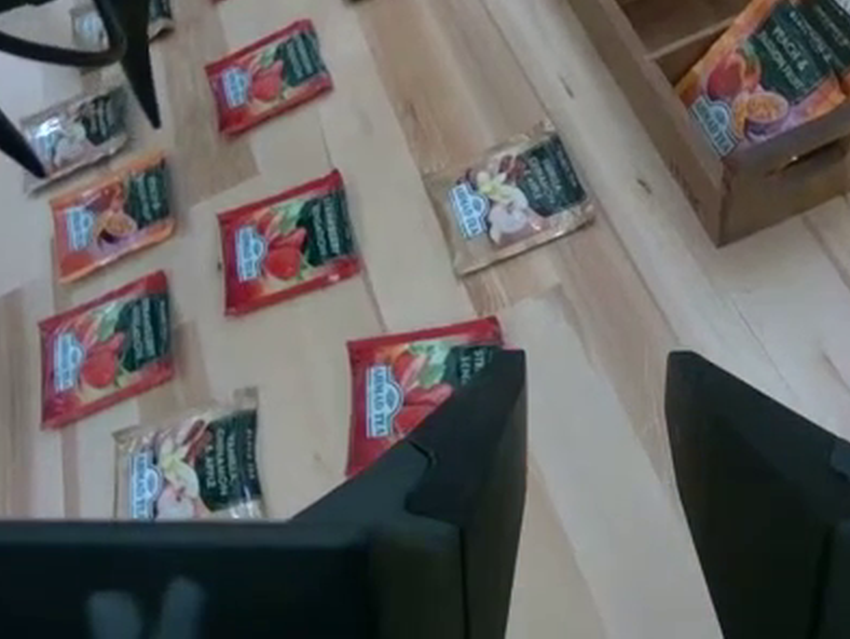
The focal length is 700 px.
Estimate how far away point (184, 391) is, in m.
0.35
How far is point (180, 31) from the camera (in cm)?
48.1
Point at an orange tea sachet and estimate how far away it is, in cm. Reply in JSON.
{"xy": [760, 85], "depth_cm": 30.7}
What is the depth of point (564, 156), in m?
0.37
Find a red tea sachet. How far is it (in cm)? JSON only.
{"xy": [104, 340], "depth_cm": 37.3}
